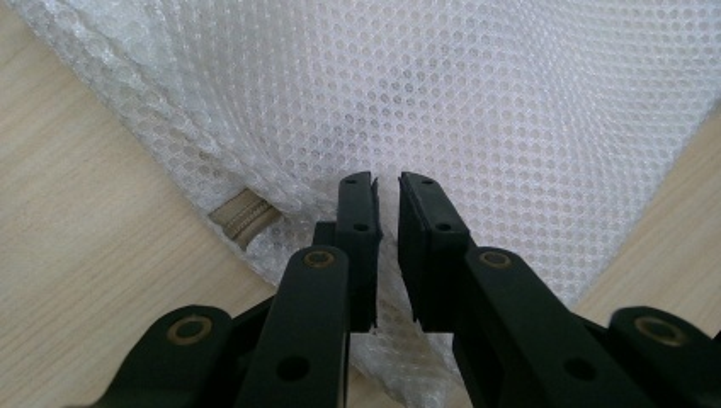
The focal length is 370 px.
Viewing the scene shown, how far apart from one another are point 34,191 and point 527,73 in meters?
0.159

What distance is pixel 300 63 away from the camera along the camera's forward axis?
102 mm

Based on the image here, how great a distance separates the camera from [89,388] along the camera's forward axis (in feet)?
0.340

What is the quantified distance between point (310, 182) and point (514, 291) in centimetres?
5.9

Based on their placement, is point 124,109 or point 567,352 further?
point 124,109

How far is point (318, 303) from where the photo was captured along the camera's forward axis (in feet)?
0.202

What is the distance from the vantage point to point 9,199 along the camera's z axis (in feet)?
0.339

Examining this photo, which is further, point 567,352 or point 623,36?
point 623,36

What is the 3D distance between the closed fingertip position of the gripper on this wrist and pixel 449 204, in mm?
29

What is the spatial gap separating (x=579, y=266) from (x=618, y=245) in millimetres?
30

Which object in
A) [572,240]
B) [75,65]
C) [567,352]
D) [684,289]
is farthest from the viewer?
[684,289]

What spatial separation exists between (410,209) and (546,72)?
0.084 meters

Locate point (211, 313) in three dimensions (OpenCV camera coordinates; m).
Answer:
(-0.026, 0.019, 0.063)

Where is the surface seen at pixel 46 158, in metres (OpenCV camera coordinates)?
(-0.090, -0.013, 0.105)

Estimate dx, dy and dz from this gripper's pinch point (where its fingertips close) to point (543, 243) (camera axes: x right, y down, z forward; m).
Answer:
(0.046, 0.010, 0.001)

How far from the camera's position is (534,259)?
0.112 metres

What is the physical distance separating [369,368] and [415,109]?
0.073 metres

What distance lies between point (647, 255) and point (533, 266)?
59mm

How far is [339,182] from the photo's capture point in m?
0.103

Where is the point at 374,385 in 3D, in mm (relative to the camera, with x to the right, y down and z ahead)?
(4, 50, 101)

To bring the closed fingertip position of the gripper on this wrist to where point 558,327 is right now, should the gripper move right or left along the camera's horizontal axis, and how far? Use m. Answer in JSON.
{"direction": "right", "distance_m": 0.021}

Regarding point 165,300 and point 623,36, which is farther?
point 623,36

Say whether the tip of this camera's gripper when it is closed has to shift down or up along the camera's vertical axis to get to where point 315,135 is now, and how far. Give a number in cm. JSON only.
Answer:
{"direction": "up", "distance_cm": 2.1}

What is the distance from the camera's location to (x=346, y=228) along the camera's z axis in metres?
0.077

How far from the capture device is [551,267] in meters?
0.112

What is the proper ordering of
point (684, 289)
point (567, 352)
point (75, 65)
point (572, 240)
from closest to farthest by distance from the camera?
1. point (567, 352)
2. point (75, 65)
3. point (572, 240)
4. point (684, 289)

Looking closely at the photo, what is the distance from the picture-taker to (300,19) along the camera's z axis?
0.334ft
